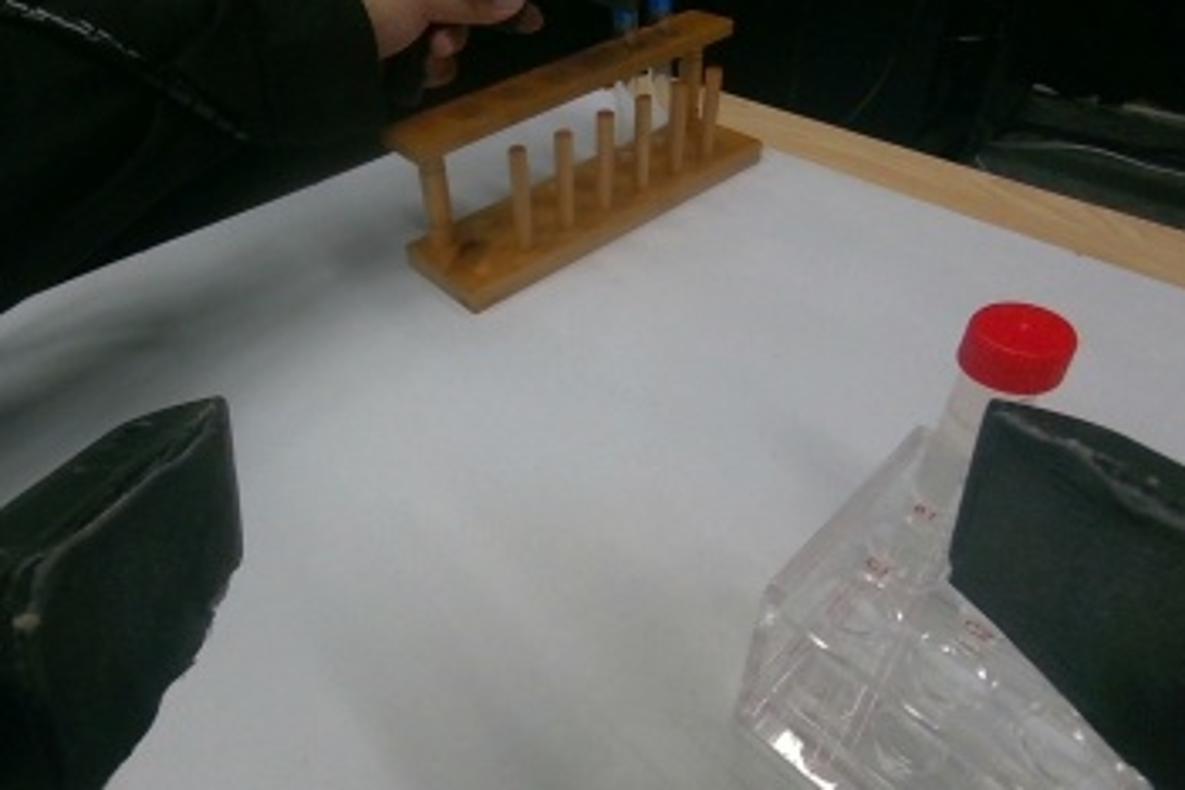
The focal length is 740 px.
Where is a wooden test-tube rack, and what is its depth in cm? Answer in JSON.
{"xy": [491, 251], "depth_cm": 41.2}
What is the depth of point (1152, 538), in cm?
6.4
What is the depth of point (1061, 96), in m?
1.840
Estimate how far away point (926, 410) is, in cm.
31.5
